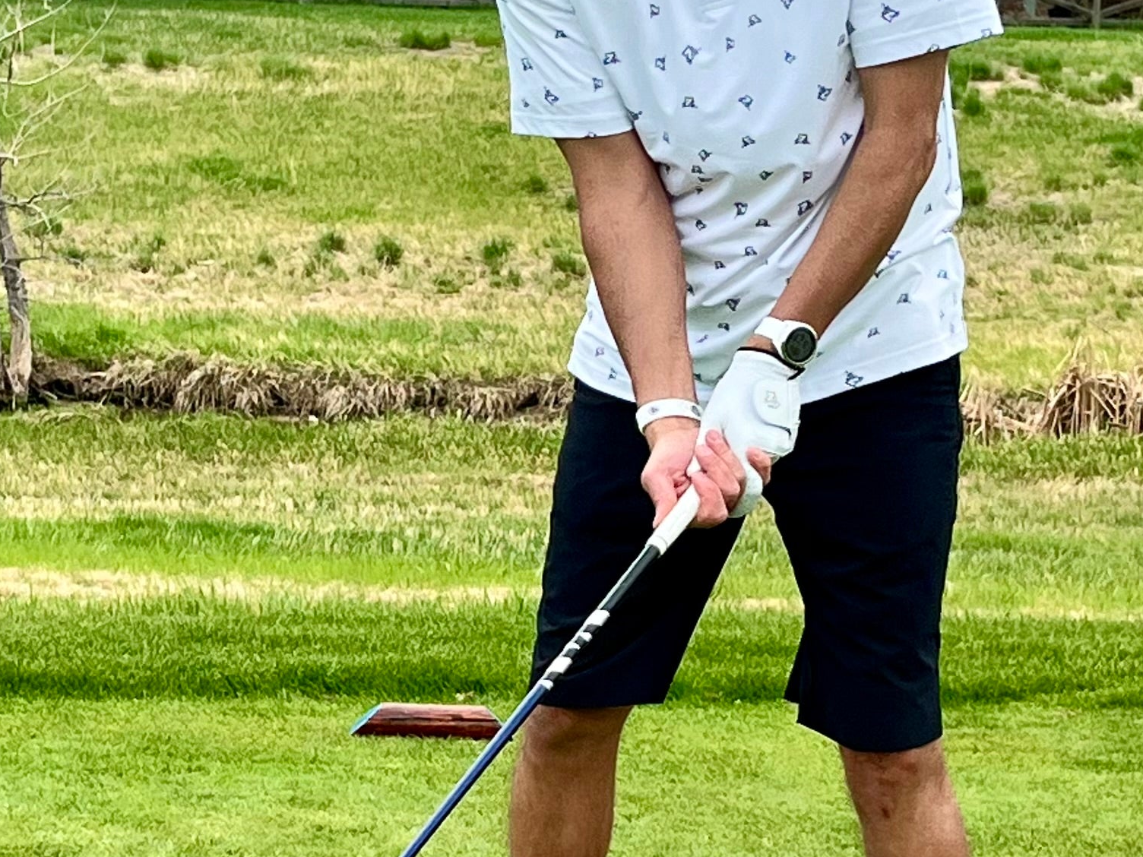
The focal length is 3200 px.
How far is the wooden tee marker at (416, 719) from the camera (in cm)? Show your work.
Edges: (356, 721), (500, 727)
Actual size parallel to the image plane ≈ 25.6 cm
Size in pixels = √((500 − 356)² + (727 − 721)²) = 144 px
Distance from the camera = focal length × actual size ÷ size in pixels = 3200 × 25.6 ÷ 144 = 568.9 cm
